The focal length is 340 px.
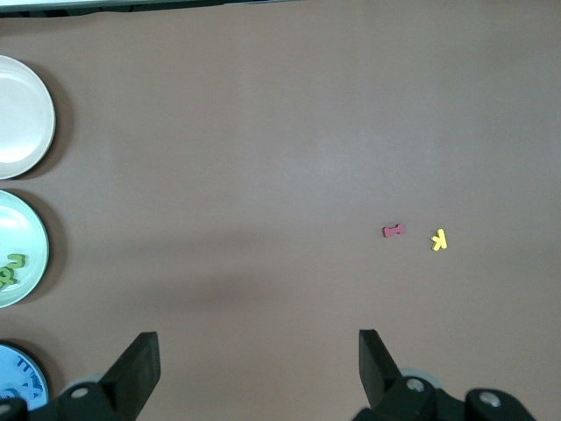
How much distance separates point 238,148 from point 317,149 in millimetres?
131

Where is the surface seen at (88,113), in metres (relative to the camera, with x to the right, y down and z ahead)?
(-0.325, -0.164, 0.562)

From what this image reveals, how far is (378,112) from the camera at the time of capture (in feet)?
1.834

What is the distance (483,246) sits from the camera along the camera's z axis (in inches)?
22.33

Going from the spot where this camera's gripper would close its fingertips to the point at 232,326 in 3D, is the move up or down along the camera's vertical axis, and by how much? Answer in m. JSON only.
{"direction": "down", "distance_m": 0.135}

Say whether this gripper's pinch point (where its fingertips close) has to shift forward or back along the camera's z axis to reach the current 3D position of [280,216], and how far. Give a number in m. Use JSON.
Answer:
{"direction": "forward", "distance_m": 0.403}

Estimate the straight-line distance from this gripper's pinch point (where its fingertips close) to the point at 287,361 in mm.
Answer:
458

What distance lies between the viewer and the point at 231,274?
571 millimetres

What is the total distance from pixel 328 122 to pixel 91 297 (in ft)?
1.634

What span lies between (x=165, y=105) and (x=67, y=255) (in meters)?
0.303

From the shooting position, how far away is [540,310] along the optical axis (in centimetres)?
57.1

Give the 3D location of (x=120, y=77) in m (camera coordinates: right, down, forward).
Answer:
(-0.269, -0.223, 0.560)

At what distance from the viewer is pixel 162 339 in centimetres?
57.6

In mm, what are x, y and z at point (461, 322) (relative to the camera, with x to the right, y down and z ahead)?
(305, 188, 573)

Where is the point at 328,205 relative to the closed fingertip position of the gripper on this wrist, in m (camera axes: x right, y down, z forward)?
(0.087, -0.070, 0.402)

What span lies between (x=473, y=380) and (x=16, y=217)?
0.822 meters

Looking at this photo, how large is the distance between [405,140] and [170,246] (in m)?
0.430

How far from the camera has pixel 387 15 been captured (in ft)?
1.812

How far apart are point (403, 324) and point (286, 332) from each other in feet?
0.656

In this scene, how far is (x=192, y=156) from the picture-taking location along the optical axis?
0.564 m

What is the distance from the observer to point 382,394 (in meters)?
0.113

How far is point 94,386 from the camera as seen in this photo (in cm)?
10.6
